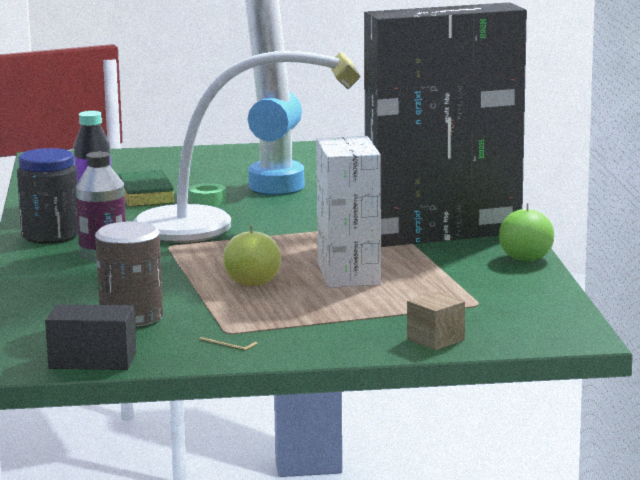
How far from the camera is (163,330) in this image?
2031 millimetres

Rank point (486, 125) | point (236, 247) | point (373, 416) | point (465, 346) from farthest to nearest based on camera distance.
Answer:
point (373, 416) > point (486, 125) > point (236, 247) > point (465, 346)

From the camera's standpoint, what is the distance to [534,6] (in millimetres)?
4720

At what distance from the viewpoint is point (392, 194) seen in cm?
229.6

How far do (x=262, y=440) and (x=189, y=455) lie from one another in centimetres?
17.1

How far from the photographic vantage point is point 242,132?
517.2 centimetres

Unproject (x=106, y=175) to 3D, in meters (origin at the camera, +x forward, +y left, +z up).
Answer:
(2.262, 0.275, 0.083)

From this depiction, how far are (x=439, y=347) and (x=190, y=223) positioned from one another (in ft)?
1.729

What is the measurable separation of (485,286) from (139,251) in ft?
1.444

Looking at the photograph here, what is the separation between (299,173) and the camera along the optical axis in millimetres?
2568

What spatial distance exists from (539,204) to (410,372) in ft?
9.872

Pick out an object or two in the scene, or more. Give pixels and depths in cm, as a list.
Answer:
- cube (436,320): 195.0 cm

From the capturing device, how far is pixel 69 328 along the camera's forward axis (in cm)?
190.4

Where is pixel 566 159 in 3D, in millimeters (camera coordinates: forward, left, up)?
(4808, -674, 220)

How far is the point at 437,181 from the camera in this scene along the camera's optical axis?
2.308m

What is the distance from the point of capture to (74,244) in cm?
235.0

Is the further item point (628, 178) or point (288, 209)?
point (628, 178)

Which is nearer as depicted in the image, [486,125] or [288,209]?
[486,125]
